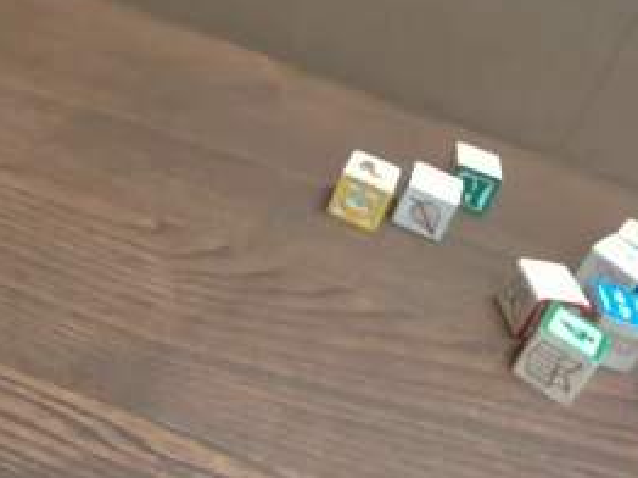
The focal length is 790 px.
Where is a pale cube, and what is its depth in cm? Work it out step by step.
Pixel: (561, 354)
Edge pixels: (540, 388), (586, 319)
Apparent size = sqrt((586 - 540)^2 + (388 - 319)^2) = 83 px
Physical size ≈ 4.0 cm
Distance from the camera = focal length * physical size / apparent size = 790 * 4.0 / 83 = 38.1 cm
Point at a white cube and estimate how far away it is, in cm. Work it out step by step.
Pixel: (432, 196)
Edge pixels: (416, 230), (441, 172)
Apparent size = sqrt((441 - 416)^2 + (230 - 172)^2) = 63 px
Physical size ≈ 3.7 cm
Distance from the camera = focal length * physical size / apparent size = 790 * 3.7 / 63 = 46.4 cm
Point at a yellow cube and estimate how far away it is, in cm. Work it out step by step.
Pixel: (361, 198)
Edge pixels: (350, 223), (379, 159)
Apparent size = sqrt((379 - 350)^2 + (223 - 159)^2) = 70 px
Physical size ≈ 4.1 cm
Distance from the camera = focal length * physical size / apparent size = 790 * 4.1 / 70 = 46.3 cm
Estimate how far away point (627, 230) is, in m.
0.483
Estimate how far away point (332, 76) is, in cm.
65.2
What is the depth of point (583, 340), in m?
0.373
